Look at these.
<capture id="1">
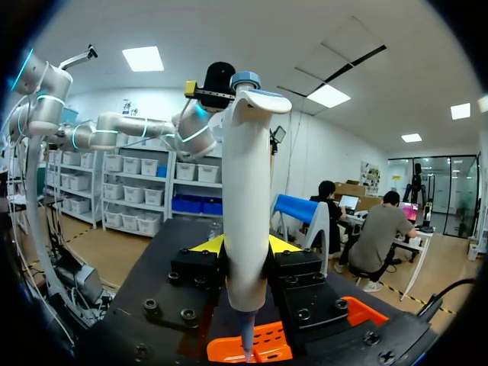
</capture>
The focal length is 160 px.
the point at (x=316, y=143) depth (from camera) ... 3.24m
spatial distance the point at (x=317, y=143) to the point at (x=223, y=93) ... 3.39m
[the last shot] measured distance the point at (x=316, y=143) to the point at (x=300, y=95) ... 1.16m
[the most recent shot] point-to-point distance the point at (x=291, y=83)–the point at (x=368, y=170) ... 3.47m
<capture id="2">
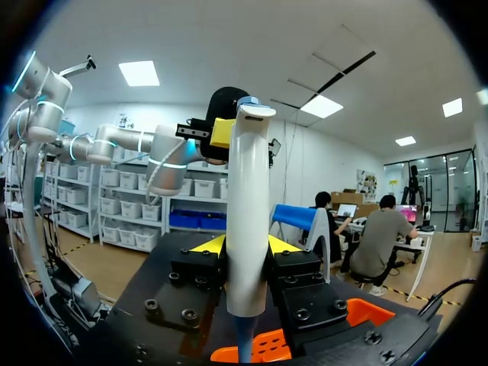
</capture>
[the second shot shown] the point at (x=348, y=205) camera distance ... 2.04m
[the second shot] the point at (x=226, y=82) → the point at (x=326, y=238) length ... 2.36m
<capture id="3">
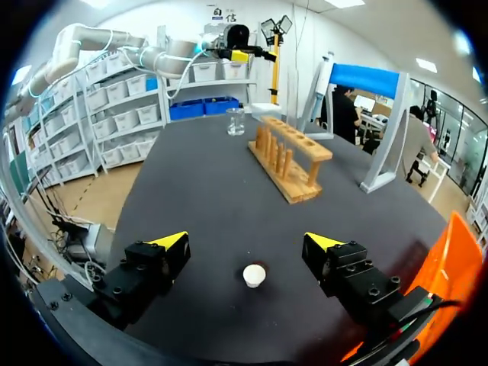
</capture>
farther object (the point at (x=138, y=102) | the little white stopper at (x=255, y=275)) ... The point at (x=138, y=102)
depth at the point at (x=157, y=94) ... 1.81m
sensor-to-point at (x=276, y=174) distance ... 0.31m
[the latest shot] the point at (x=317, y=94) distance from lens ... 0.37m
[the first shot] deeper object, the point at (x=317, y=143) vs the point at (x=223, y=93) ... The point at (x=317, y=143)
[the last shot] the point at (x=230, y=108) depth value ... 1.83m
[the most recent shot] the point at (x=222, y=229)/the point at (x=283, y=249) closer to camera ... The point at (x=283, y=249)
